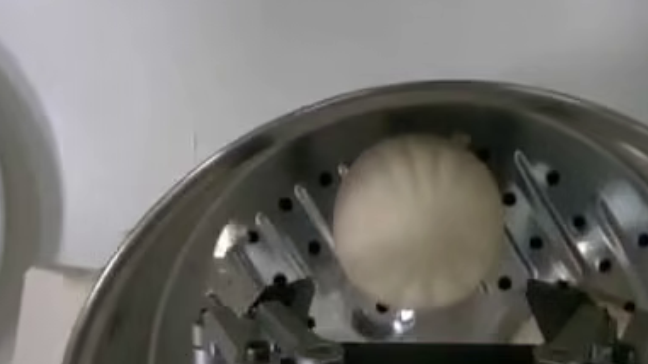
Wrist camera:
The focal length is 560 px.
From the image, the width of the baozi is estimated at 0.073 metres.
